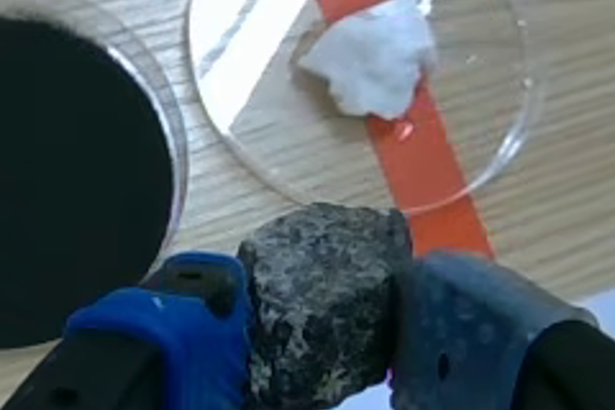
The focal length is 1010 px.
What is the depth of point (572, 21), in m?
0.273
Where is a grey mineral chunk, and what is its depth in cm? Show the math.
Location: (321, 265)
Edges: (324, 205), (327, 408)
Apparent size = √((327 - 324)² + (408 - 205)²) = 203 px
Physical size ≈ 3.1 cm
Depth = focal length · physical size / apparent size = 1010 · 3.1 / 203 = 15.4 cm
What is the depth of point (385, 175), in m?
0.255
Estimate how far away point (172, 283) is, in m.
0.135
